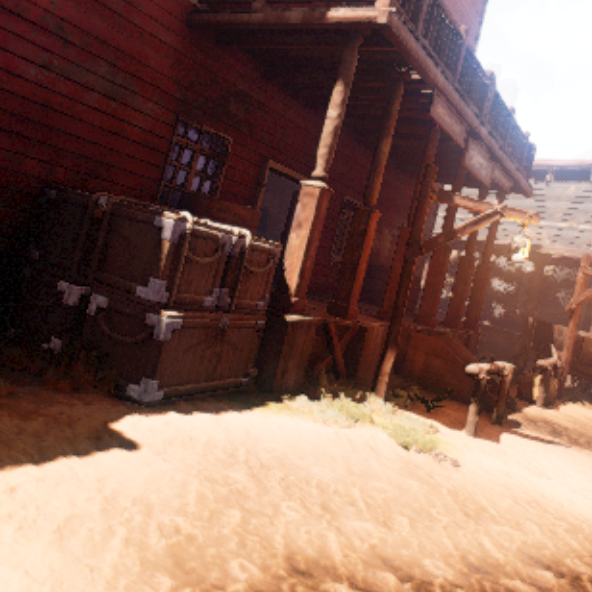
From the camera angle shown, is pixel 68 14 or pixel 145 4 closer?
pixel 68 14

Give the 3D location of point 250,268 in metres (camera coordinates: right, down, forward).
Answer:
(-0.53, -0.35, 7.02)

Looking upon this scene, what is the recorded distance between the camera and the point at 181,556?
3496 millimetres

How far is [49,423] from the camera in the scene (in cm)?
478

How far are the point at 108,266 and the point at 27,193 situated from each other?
198cm

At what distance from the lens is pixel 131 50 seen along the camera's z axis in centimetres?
789

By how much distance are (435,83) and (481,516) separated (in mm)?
5855

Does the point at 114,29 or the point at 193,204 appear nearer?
the point at 114,29

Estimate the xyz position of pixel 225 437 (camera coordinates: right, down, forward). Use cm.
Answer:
(-63, 120, 563)

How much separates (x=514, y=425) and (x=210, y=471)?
669cm

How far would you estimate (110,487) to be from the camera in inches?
159

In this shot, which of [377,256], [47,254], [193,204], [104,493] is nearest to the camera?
[104,493]

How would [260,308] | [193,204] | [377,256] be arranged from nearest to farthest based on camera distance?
[260,308], [193,204], [377,256]

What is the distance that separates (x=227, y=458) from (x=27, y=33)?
519 centimetres

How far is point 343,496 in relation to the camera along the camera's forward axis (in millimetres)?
5034

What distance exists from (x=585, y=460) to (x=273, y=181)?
16.3m

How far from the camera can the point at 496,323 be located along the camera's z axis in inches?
937

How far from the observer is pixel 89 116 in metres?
7.63

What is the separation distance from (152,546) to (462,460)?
444 centimetres

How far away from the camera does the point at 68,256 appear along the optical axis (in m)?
6.42

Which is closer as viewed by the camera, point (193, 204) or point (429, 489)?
point (429, 489)

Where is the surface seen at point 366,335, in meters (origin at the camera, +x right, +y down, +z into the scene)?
(1.04, 0.53, 9.56)

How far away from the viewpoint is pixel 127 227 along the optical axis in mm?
6035
